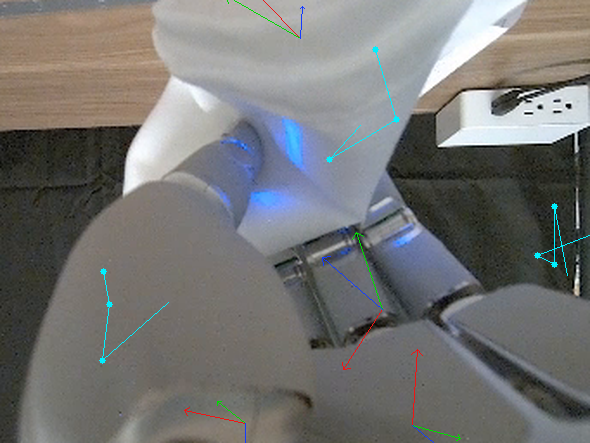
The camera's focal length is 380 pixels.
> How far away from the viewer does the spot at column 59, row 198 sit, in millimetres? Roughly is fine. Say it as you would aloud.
Six hundred thirty-three millimetres
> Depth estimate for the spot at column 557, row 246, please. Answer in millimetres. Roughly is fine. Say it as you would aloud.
Six hundred ninety-three millimetres
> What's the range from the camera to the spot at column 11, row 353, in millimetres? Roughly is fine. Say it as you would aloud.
Six hundred thirty-one millimetres
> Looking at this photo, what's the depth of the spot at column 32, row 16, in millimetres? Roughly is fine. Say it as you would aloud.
Three hundred thirteen millimetres
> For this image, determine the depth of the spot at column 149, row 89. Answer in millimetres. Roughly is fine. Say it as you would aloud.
Four hundred fifty-eight millimetres
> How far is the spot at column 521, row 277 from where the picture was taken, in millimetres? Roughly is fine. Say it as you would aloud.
Six hundred eighty-five millimetres
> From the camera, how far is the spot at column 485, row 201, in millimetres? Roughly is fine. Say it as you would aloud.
Six hundred eighty-two millimetres
